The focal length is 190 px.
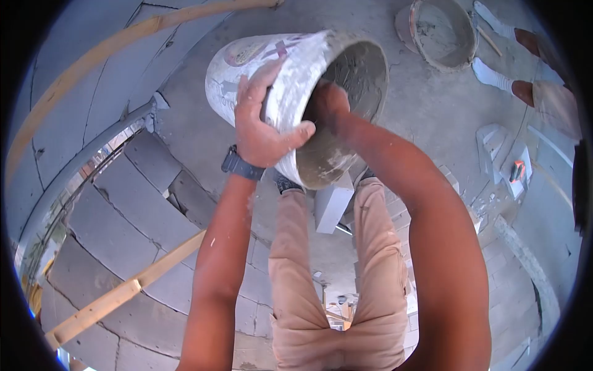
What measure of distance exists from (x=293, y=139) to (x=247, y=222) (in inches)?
6.10

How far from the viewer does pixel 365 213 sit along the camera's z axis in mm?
693

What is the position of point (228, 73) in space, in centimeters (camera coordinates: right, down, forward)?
(-13.9, -23.4, 31.9)

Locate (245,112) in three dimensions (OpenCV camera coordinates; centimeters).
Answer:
(-6.7, -10.0, 23.1)

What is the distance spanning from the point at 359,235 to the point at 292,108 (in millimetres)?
605

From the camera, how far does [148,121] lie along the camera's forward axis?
630mm

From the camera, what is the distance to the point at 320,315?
46.7 cm

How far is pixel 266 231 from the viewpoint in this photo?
1.142 meters

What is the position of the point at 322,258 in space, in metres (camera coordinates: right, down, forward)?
(0.189, 0.509, 1.301)

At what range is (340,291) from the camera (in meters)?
1.745

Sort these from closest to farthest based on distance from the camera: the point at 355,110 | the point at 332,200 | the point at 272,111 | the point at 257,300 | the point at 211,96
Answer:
the point at 272,111 < the point at 211,96 < the point at 355,110 < the point at 332,200 < the point at 257,300

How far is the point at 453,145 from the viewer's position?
0.682 meters

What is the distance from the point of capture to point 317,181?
0.405 meters

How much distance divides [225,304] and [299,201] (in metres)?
0.557

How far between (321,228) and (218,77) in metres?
0.640

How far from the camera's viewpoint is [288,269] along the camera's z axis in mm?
536

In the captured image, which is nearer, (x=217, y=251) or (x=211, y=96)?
(x=217, y=251)

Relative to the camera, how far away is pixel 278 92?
0.224 metres

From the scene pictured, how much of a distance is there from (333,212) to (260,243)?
613mm

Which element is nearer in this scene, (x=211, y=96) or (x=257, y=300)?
(x=211, y=96)

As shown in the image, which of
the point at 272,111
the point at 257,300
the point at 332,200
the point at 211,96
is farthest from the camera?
the point at 257,300

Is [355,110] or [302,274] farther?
[302,274]

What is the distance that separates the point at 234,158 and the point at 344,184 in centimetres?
47.0
